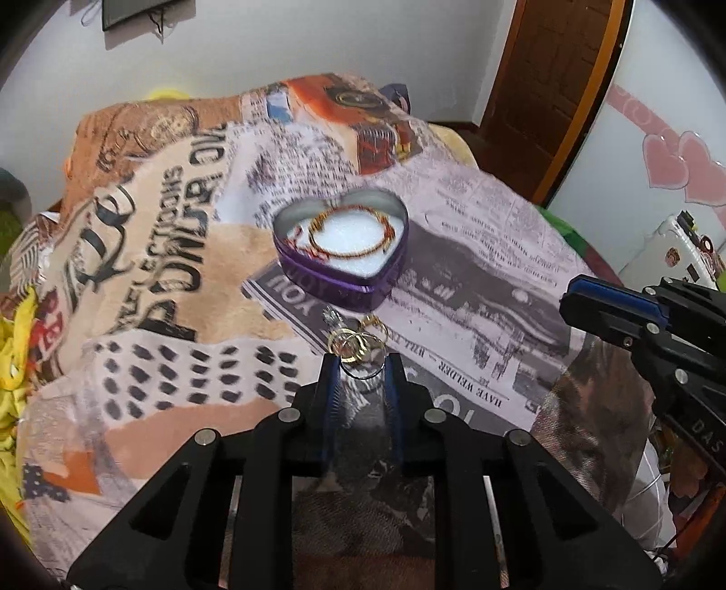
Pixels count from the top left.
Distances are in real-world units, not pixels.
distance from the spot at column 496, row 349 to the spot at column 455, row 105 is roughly 2106 millimetres
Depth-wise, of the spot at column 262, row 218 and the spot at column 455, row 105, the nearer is the spot at column 262, row 218.
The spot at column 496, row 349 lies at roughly 160 millimetres from the camera.
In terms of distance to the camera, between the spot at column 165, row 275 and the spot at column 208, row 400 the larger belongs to the spot at column 165, row 275.
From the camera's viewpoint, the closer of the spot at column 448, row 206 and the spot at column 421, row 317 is the spot at column 421, row 317.
